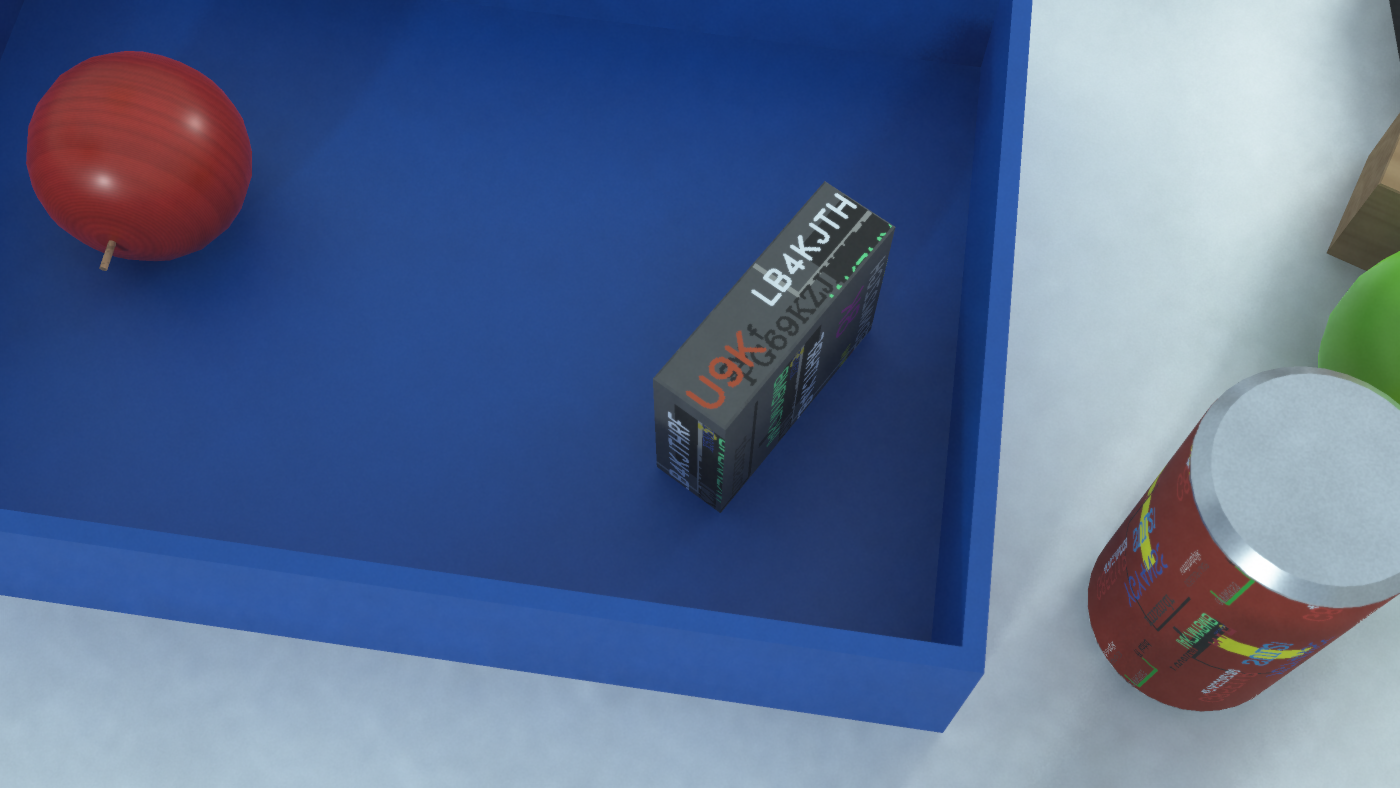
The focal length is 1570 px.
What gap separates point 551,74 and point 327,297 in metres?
0.12

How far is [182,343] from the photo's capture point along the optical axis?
54.3 centimetres

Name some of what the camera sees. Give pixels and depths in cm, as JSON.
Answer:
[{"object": "box", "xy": [770, 346], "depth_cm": 46.4}]

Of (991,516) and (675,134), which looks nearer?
(991,516)

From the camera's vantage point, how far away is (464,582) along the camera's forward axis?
1.421 ft

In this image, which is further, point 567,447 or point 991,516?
point 567,447

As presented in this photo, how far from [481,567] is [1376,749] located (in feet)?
0.95

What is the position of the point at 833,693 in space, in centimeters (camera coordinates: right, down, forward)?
(4.0, 8.9, 46.7)

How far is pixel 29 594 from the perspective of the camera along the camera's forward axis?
1.645 ft

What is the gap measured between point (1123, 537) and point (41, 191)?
1.185ft

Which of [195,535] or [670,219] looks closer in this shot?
[195,535]

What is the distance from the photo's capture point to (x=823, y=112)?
58.5 cm

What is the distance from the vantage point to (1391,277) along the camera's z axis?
48.9cm

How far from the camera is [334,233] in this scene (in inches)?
22.10

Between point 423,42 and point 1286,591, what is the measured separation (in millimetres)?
373

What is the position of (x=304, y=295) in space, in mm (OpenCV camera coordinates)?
(-139, -35, 551)

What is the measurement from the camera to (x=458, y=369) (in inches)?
21.24

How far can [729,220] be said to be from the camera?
565 mm
